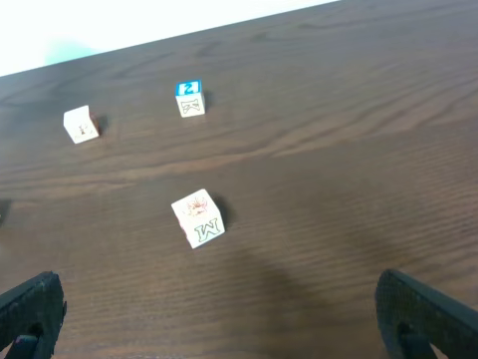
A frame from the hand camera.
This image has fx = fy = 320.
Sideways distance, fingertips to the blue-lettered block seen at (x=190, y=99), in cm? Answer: Left by 3.0 cm.
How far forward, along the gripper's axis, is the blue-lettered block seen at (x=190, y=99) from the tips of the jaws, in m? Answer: 0.304 m.
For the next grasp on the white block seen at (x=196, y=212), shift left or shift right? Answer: Left.
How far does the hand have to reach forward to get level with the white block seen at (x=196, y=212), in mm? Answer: 148 mm.
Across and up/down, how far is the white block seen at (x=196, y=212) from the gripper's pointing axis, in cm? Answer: Left by 1.5 cm and down by 5.9 cm.
